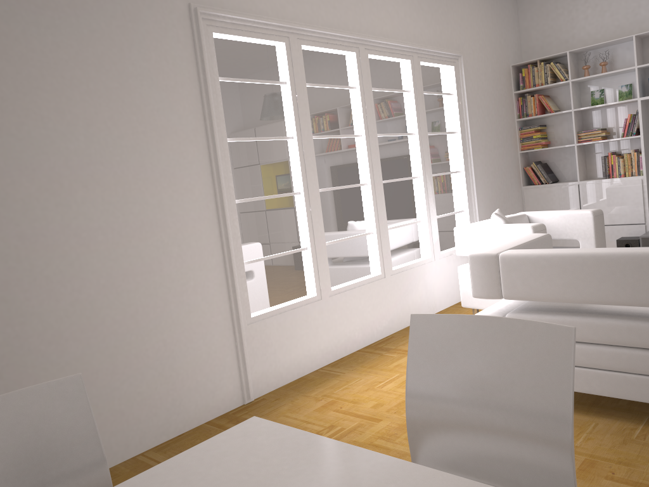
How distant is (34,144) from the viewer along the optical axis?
8.98 ft

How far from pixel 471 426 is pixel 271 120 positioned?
2.86 metres

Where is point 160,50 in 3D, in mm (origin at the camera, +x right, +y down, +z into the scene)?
(-952, -1053, 3264)

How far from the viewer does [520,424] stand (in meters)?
1.43

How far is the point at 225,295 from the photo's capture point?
3.55 metres

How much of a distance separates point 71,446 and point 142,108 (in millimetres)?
2178

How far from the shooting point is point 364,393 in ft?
11.7

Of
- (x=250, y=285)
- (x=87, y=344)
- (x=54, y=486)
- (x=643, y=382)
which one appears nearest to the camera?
(x=54, y=486)

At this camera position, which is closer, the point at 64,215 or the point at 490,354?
the point at 490,354

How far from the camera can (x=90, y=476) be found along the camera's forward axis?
4.67 feet

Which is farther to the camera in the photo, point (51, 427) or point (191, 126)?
point (191, 126)

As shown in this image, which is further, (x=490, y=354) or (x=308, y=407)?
(x=308, y=407)

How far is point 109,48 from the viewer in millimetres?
3037

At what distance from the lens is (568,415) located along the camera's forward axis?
133 cm

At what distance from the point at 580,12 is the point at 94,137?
229 inches

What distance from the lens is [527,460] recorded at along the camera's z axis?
1.42 m

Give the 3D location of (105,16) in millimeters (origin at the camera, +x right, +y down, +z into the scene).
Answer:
(-1178, -1156, 3024)

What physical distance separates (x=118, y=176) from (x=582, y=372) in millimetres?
2638

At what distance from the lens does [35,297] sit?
2.72m

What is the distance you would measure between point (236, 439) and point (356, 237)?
10.5 ft

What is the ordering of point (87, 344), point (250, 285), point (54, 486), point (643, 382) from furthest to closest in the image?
1. point (250, 285)
2. point (87, 344)
3. point (643, 382)
4. point (54, 486)

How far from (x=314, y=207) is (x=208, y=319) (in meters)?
1.20

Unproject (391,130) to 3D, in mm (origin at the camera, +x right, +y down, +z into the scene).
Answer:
(594, -895, 4991)
